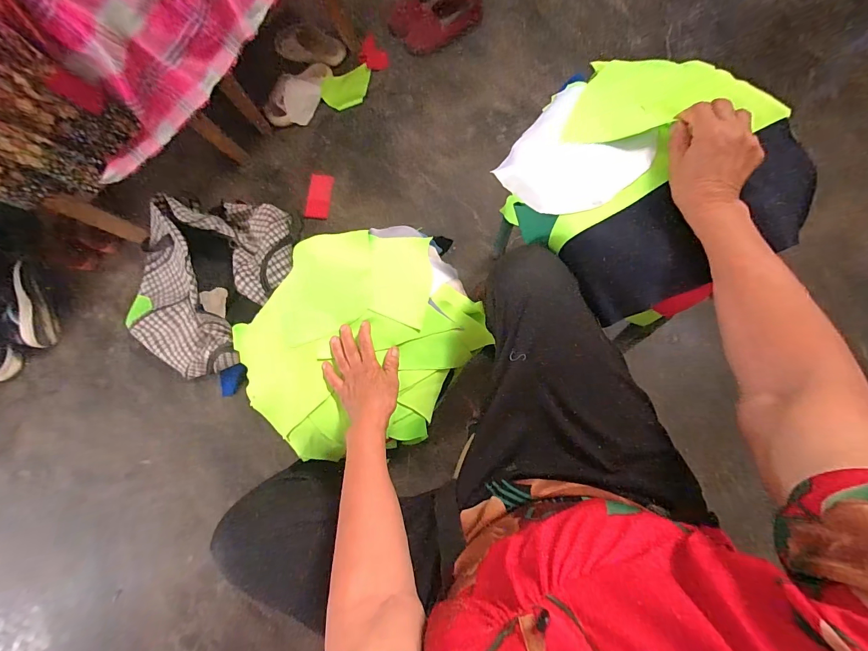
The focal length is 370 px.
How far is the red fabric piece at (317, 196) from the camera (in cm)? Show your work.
Edge pixels: (323, 174), (315, 219)
True span ≈ 12.9 cm
Span in the image = √((323 - 315)² + (219 - 174)²) = 46 px
Depth = focal length · true span / span in the image = 370 · 12.9 / 46 = 103.8 cm
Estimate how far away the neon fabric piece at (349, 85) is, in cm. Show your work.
Edge pixels: (320, 97), (370, 79)
True span ≈ 15.7 cm
Span in the image = √((370 - 320)² + (97 - 79)²) = 53 px
Depth = focal length · true span / span in the image = 370 · 15.7 / 53 = 109.6 cm
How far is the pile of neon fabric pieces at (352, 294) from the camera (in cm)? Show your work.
Edge pixels: (233, 343), (493, 343)
True span ≈ 42.2 cm
Span in the image = 493 - 233 = 260 px
Depth = focal length · true span / span in the image = 370 · 42.2 / 260 = 60.1 cm
